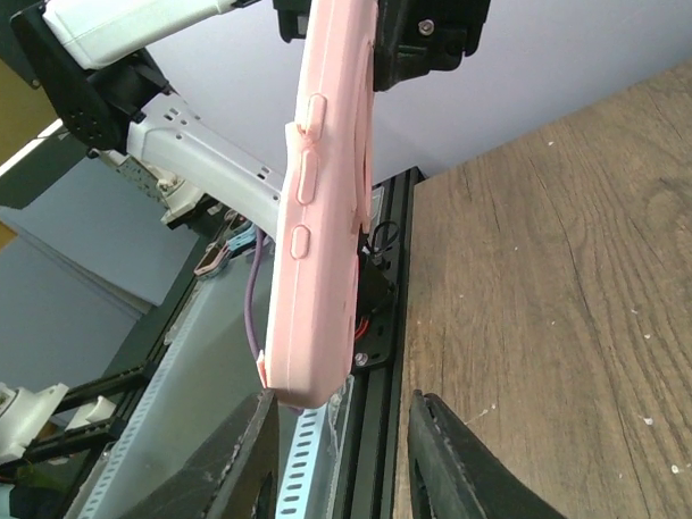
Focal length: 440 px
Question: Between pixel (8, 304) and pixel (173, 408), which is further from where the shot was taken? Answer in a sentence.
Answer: Comparing pixel (173, 408) with pixel (8, 304), the object at greater depth is pixel (8, 304).

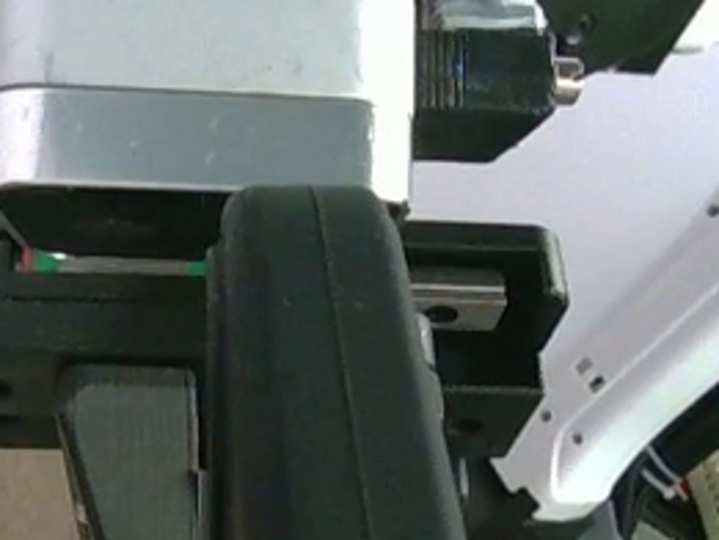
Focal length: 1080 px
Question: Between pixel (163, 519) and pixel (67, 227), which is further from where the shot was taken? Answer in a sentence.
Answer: Comparing pixel (67, 227) with pixel (163, 519), the object at greater depth is pixel (163, 519).

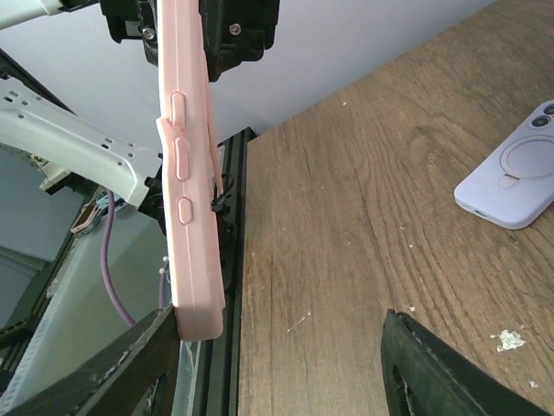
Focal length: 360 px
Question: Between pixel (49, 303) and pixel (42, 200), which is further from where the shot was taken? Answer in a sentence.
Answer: Comparing pixel (42, 200) with pixel (49, 303), the object at greater depth is pixel (42, 200).

